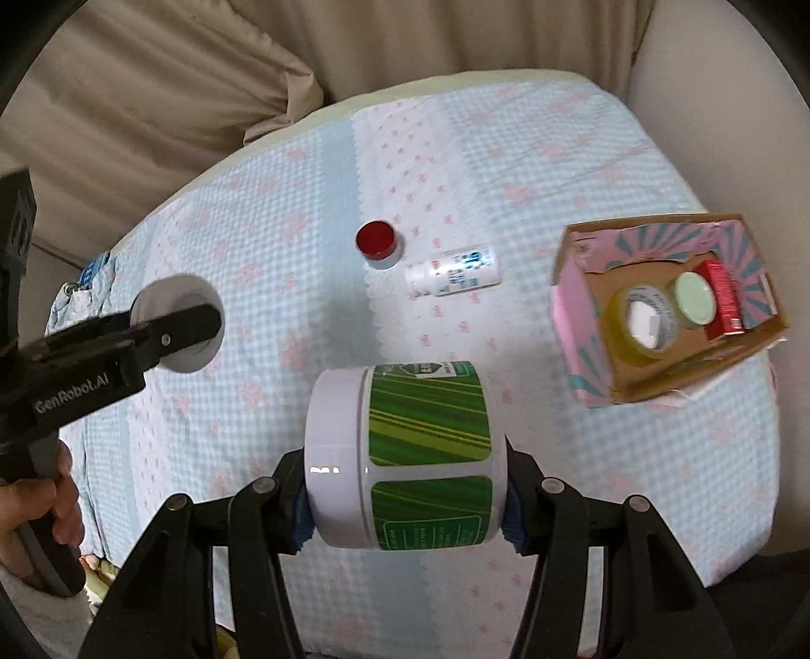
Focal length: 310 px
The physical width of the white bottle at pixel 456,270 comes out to 4.6 centimetres.
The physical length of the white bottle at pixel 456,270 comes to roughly 10.3 centimetres.
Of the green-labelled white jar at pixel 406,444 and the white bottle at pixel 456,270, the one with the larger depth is the white bottle.
